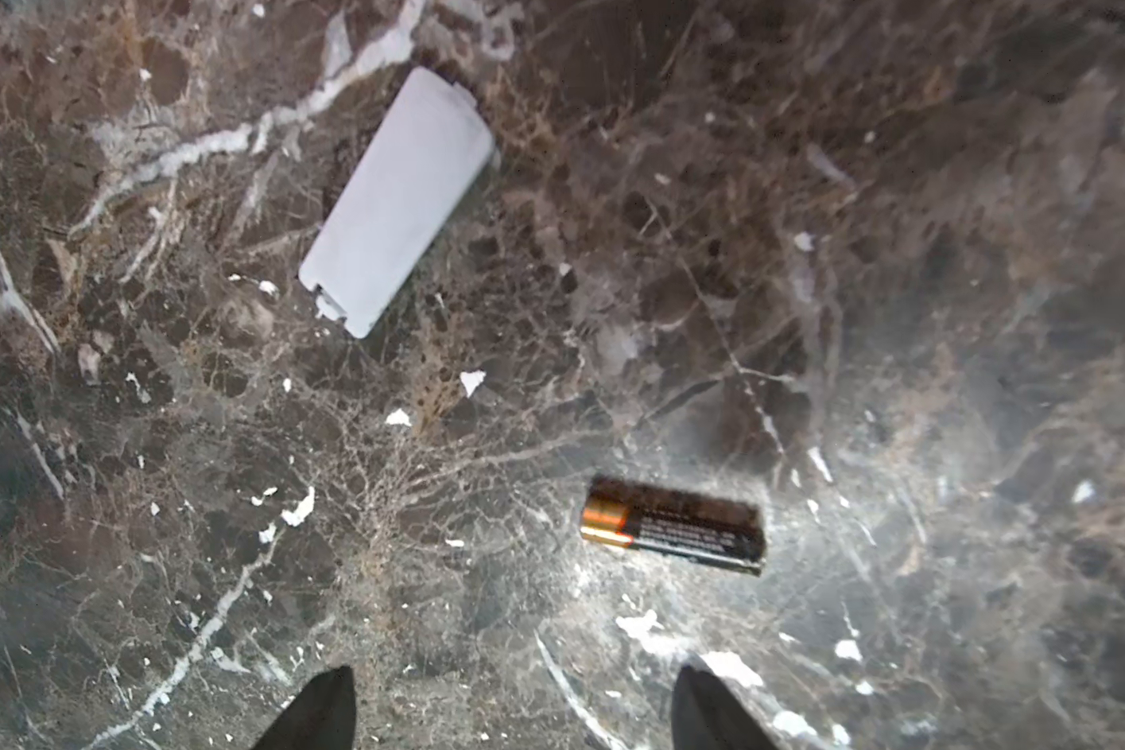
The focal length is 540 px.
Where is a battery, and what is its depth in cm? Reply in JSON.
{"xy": [616, 523], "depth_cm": 13.2}
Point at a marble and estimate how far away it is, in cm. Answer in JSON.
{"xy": [855, 265], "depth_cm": 10.5}
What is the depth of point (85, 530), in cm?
24.4
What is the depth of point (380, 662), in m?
0.195
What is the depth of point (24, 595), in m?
0.289
